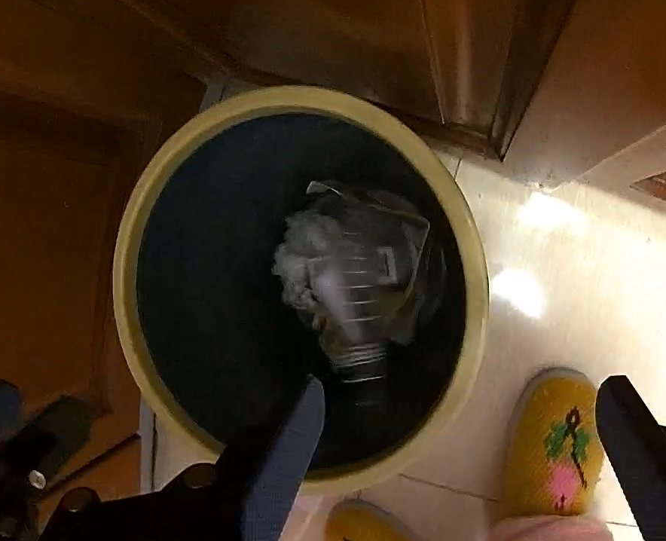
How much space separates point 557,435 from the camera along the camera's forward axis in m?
0.368

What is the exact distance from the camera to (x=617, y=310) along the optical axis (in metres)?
0.400

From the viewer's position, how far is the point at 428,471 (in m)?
0.461

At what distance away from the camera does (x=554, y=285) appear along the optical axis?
0.416 m

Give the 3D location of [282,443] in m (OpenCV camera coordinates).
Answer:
(-0.012, 0.037, 0.097)

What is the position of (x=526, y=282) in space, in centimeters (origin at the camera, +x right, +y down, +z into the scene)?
(18.5, 1.2, 42.2)

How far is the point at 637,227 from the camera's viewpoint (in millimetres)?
388

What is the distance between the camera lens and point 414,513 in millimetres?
461

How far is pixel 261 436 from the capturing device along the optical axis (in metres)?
0.096

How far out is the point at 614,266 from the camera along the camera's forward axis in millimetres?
399

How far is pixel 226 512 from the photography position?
0.074 m

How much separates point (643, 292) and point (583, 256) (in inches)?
3.00

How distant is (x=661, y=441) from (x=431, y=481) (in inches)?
17.08

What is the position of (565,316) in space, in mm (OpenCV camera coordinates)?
(225, 46, 415)
